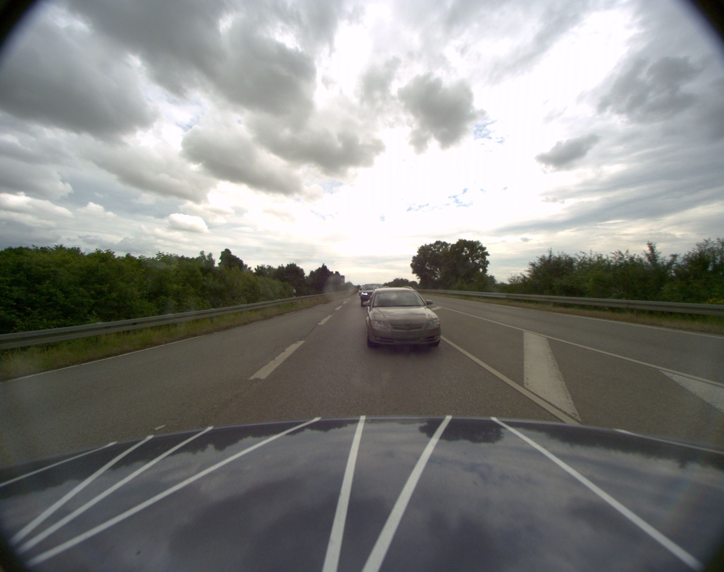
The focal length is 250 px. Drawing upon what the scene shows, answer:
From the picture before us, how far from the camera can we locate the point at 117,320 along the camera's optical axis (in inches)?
543

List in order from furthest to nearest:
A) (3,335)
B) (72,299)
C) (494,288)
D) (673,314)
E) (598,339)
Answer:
1. (494,288)
2. (72,299)
3. (3,335)
4. (673,314)
5. (598,339)

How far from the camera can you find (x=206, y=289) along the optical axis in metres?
22.9

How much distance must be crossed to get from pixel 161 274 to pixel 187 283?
3139 millimetres

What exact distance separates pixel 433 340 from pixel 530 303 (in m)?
15.7

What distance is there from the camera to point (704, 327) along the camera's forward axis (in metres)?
7.72

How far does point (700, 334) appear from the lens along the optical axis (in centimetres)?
701

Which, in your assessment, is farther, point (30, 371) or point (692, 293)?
point (692, 293)

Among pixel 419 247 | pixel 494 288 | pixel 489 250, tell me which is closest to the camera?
pixel 494 288

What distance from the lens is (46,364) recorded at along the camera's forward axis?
5.65 metres

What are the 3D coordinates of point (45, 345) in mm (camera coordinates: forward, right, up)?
(5665, -7074, -1250)

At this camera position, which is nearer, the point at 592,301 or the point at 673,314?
the point at 673,314

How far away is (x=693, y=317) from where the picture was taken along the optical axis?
7.55m

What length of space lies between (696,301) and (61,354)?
19.1 metres

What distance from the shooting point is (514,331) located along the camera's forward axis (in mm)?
8314

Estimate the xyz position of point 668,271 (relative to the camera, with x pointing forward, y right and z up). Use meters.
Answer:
(10.36, 12.44, 0.72)

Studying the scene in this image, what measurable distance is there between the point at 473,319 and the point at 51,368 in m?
12.9

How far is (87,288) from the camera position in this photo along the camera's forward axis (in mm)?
13232

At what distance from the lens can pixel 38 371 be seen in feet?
17.1

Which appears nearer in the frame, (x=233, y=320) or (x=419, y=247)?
(x=233, y=320)

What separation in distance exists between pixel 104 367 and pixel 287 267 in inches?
2466

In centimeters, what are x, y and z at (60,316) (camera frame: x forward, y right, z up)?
(1142, -1361, -126)

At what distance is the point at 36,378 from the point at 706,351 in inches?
553
